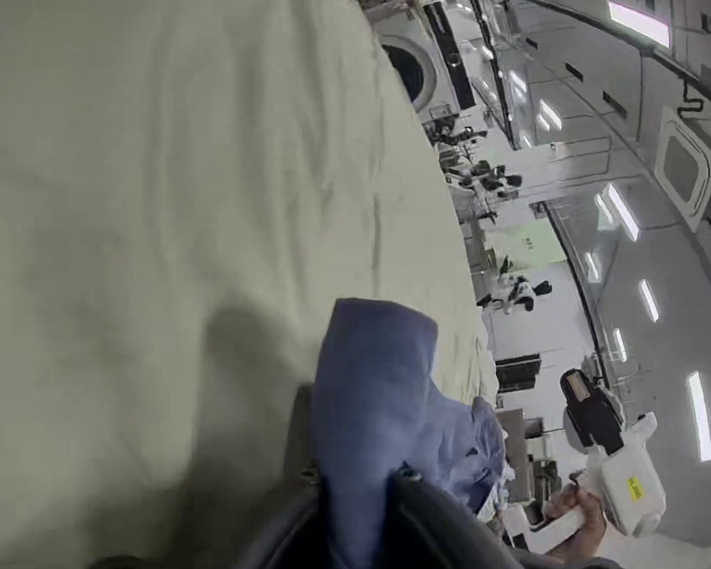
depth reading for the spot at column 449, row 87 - 1.3 m
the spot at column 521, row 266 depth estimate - 4.9 m
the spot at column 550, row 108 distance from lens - 6.3 m
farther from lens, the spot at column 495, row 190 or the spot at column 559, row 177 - The spot at column 559, row 177
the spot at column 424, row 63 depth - 1.2 m
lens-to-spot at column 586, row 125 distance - 5.6 m
